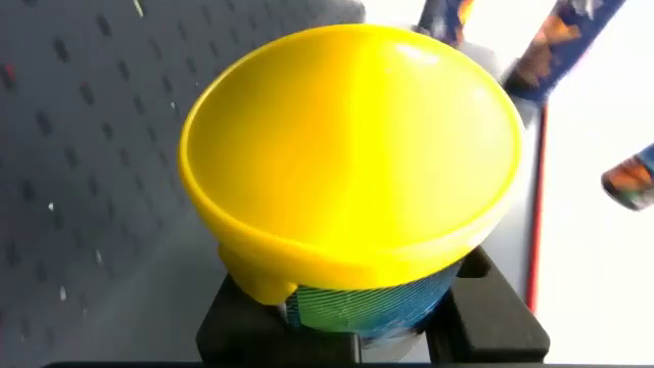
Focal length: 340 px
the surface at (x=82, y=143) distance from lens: 0.201 m
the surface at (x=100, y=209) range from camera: 0.230 m
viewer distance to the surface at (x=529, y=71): 0.403 m
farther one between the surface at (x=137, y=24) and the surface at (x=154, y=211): the surface at (x=154, y=211)
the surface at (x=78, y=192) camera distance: 0.211 m
